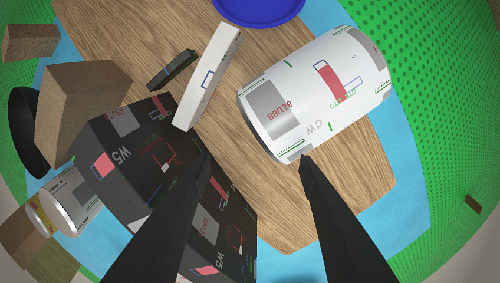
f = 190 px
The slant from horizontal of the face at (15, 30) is 90°.
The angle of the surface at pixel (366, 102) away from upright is 62°.
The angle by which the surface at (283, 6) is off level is 0°.
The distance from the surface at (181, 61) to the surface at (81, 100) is 10 cm.
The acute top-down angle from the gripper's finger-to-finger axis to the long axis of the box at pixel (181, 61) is 34°.
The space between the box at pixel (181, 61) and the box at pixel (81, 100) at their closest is 3 cm.
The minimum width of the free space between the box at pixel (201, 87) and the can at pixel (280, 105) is 2 cm.
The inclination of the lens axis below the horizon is 69°.
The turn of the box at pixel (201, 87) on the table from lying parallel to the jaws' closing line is 61°.
